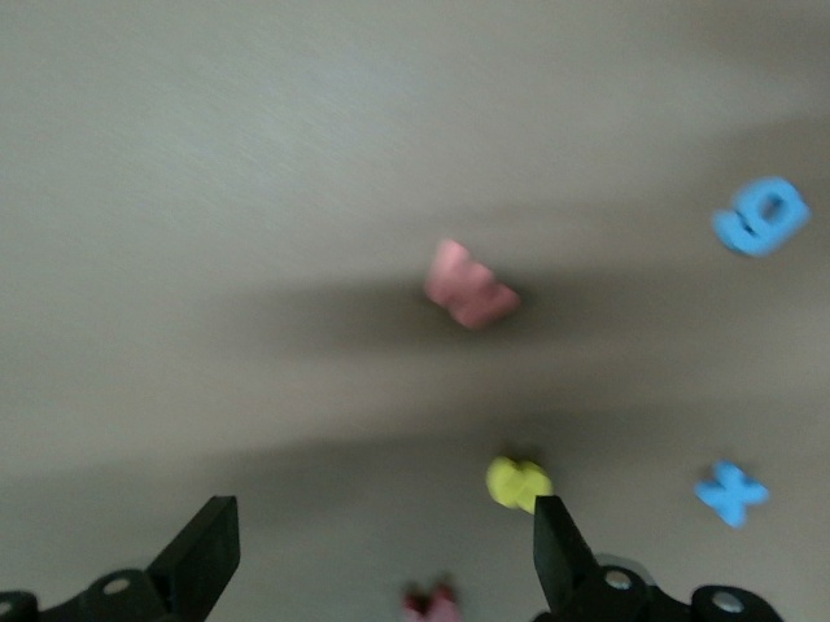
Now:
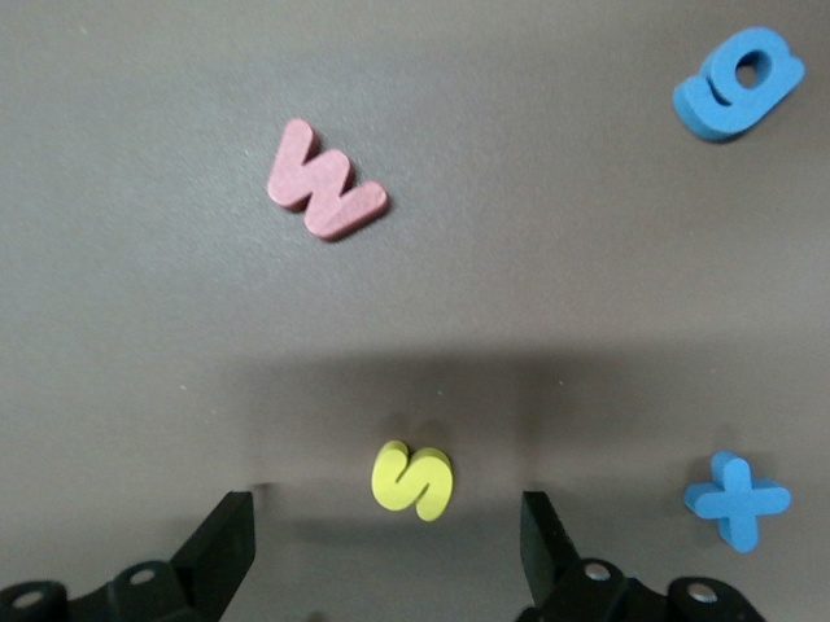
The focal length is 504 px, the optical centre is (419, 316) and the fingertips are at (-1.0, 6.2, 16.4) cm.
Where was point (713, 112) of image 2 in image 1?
[745, 240]
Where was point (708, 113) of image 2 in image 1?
[741, 241]
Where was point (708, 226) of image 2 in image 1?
[734, 315]
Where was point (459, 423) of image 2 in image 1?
[550, 446]
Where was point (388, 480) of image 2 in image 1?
[501, 484]
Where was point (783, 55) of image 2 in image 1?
[796, 201]
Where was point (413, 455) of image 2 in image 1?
[517, 466]
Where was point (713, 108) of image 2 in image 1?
[745, 237]
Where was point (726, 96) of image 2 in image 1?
[755, 229]
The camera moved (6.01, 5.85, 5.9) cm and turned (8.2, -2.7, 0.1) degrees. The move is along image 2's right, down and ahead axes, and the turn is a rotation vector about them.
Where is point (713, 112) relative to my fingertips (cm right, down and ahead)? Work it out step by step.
In image 1: (745, 240)
Lens distortion: small
With the camera's turn undone = (745, 240) rotated by (-8.2, 2.7, -0.1) degrees = (776, 311)
Parallax in y = 311 - 112 = 199 px
Pixels from centre = 311 - 316 = -5 px
Depth = (focal length · move down - pixels from centre · move ahead) / parallax = (504 · 5.85 - (-5) · 5.9) / 199 = (2948.4 - (-29.5)) / 199 = 2977.9 / 199 = 15.0 cm
Right of the camera ≈ 8.9 cm
Down from the camera ≈ -6.2 cm
Offset = (right, down, depth) - fingertips = (8.9, -6.2, 15.0) - (-1.0, 6.2, 16.4) = (9.9, -12.4, -1.4) cm
Between the fingers? no
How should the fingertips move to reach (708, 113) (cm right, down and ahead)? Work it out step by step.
In image 1: (741, 241)
Lens distortion: small
With the camera's turn undone = (741, 241) rotated by (-8.2, 2.7, -0.1) degrees = (772, 312)
Parallax in y = 312 - 113 = 199 px
Pixels from centre = 312 - 316 = -4 px
Depth = (focal length · move down - pixels from centre · move ahead) / parallax = (504 · 5.85 - (-4) · 5.9) / 199 = (2948.4 - (-23.6)) / 199 = 2972 / 199 = 14.9 cm
Right of the camera ≈ 8.7 cm
Down from the camera ≈ -6.1 cm
Offset = (right, down, depth) - fingertips = (8.7, -6.1, 14.9) - (-1.0, 6.2, 16.4) = (9.7, -12.3, -1.5) cm
Between the fingers? no
